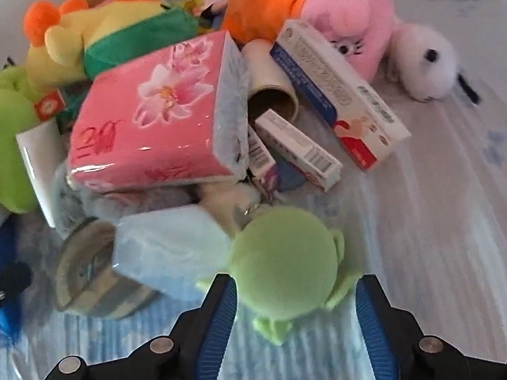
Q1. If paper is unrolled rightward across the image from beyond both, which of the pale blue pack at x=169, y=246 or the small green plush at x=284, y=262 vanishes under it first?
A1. the pale blue pack

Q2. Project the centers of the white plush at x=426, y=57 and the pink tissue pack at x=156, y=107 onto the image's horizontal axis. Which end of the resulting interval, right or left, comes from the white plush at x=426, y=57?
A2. right

